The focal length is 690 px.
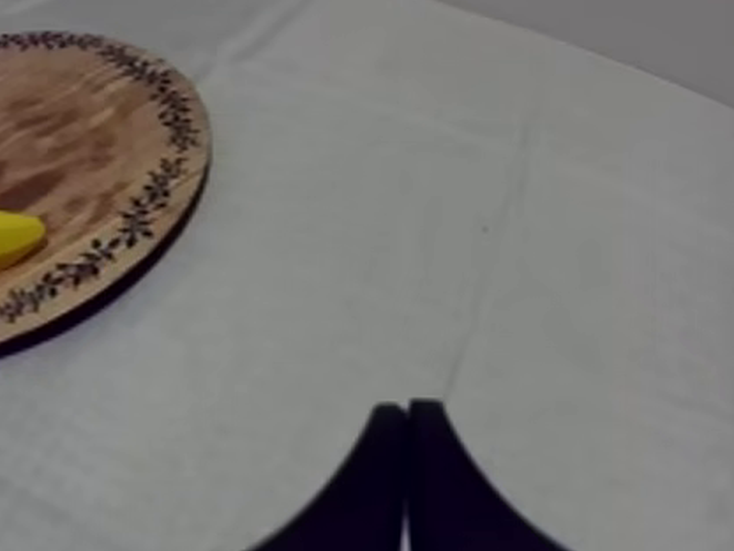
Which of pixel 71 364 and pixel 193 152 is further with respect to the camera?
pixel 193 152

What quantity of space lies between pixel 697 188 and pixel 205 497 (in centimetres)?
40.3

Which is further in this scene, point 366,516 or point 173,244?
point 173,244

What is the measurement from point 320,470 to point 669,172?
1.156 ft

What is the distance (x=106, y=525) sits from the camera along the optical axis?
24.5 cm

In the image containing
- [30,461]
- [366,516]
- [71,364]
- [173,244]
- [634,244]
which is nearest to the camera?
[366,516]

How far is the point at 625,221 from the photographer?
42.6cm

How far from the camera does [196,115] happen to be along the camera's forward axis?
409 mm

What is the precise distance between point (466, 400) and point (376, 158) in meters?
0.18

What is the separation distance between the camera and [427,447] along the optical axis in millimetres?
91

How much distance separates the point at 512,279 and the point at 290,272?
0.396ft

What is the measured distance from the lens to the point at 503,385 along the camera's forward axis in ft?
1.06

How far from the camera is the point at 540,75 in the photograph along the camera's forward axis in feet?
1.76

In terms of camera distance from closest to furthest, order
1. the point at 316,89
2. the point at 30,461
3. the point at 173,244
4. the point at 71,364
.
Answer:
the point at 30,461
the point at 71,364
the point at 173,244
the point at 316,89

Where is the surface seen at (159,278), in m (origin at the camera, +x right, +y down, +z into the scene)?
(-0.105, 0.001, 0.336)

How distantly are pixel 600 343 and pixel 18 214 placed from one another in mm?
312

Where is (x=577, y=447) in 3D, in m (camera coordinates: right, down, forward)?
(0.098, 0.082, 0.305)

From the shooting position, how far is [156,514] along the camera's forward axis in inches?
9.93

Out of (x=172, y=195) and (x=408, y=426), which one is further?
(x=172, y=195)

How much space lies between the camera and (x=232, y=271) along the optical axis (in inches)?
13.63

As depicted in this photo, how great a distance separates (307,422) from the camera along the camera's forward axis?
0.963 feet

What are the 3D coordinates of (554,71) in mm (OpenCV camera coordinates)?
(155, -171, 542)
